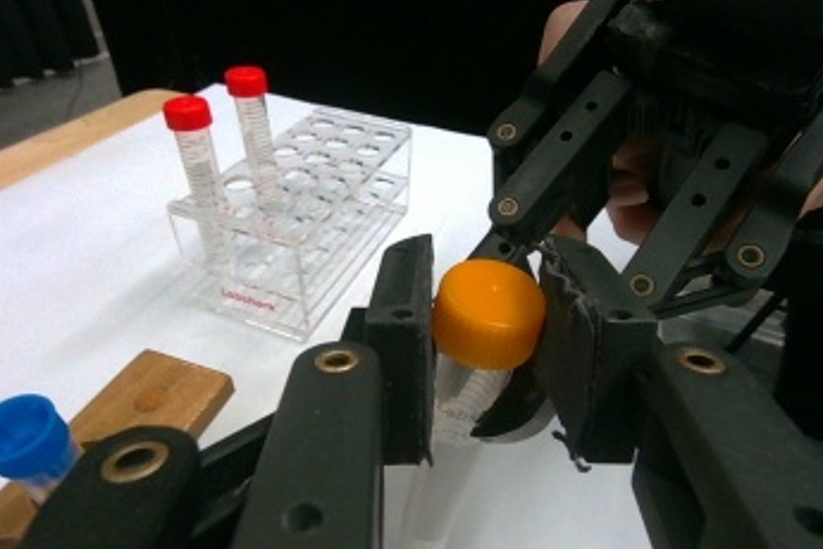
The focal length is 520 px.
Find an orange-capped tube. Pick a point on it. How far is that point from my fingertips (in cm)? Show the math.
Where the fingertips would meet: pixel (482, 297), depth ≈ 11.4 cm
Orange-capped tube: pixel (490, 299), depth ≈ 8.9 cm
Forward = object depth - fingertip depth = 8.9 - 11.4 = -2.5 cm
Right of the fingertips ≈ -0.1 cm
Down from the fingertips ≈ -0.1 cm
Total distance = √(forward² + right² + down²) = √((-2.5)² + (-0.1)² + (-0.1)²) = 2.5 cm
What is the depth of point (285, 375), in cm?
28.3
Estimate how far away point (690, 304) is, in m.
0.111
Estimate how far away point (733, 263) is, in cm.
10.6
